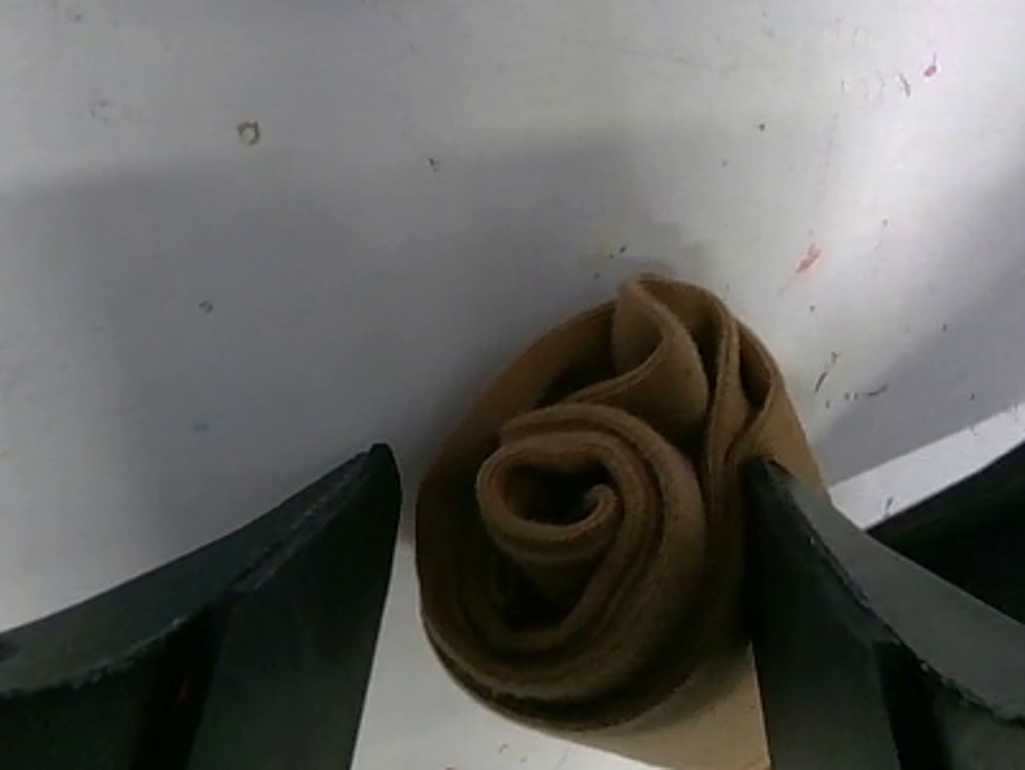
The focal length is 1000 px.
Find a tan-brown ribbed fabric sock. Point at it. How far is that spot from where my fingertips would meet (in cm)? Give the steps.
Where the fingertips would meet: at (563, 477), depth ≈ 14.9 cm
Tan-brown ribbed fabric sock: at (582, 503), depth ≈ 13.9 cm
Ahead = object depth − fingertip depth = 13.9 − 14.9 = -1.0 cm
Right of the fingertips ≈ 0.3 cm
Down from the fingertips ≈ 0.2 cm
Total distance = √(ahead² + right² + down²) = √((-1.0)² + 0.3² + 0.2²) = 1.1 cm
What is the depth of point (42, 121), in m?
0.109
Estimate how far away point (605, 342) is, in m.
0.159
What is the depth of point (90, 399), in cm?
12.4
